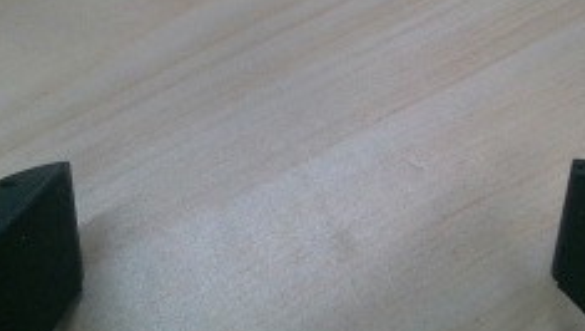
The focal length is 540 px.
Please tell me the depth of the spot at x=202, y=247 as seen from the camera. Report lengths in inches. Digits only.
4.0
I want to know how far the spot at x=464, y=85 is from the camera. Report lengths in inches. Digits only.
4.9
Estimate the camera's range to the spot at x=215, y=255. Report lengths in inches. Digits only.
4.0
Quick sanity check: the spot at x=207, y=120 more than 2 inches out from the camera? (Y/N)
Y
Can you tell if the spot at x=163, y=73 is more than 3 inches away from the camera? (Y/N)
Y
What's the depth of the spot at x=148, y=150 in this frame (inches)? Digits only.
4.3
